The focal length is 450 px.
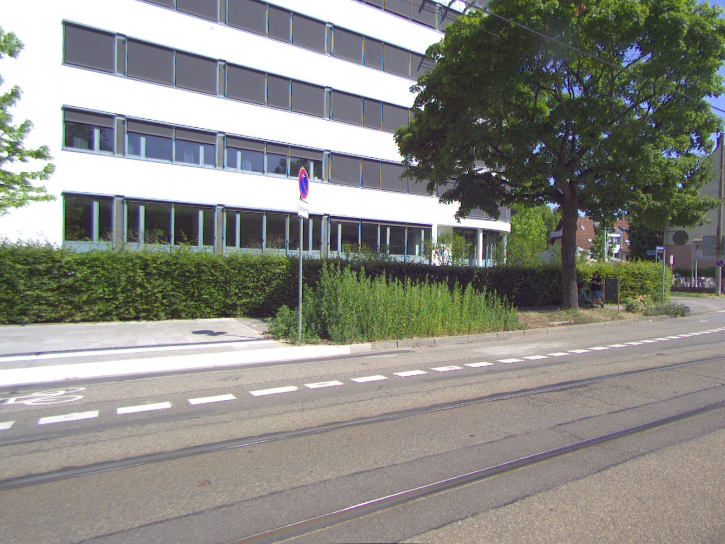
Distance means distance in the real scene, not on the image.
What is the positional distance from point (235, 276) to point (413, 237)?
50.0 feet

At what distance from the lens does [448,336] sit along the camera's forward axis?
10161mm

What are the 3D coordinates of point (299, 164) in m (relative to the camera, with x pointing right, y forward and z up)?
(-1.23, 8.83, 2.02)

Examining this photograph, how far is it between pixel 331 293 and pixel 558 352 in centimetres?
456

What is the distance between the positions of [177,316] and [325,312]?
4.64m

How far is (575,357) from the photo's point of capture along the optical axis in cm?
743

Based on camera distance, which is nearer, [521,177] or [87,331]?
[87,331]

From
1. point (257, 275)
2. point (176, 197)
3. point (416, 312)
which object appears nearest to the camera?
point (416, 312)

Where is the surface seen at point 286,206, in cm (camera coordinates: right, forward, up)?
(-361, 2148, 299)

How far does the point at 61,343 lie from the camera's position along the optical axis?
25.5ft

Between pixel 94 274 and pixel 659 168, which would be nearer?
pixel 94 274

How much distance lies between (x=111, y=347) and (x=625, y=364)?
27.8 ft

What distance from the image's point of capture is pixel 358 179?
929 inches

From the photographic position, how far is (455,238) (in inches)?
892

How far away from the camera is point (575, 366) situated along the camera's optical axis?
682 centimetres

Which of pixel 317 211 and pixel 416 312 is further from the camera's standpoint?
pixel 317 211

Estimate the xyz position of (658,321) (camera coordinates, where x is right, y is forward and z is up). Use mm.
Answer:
(9130, 13345, -1459)

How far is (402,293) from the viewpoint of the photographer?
9973 millimetres

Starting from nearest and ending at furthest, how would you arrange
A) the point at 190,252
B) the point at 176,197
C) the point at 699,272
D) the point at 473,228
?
the point at 190,252 < the point at 176,197 < the point at 473,228 < the point at 699,272

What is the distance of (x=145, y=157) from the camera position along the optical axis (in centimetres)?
1880

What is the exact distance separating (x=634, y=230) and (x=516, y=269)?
47.0 m

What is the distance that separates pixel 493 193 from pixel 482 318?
17.2 ft

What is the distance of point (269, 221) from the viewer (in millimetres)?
26517
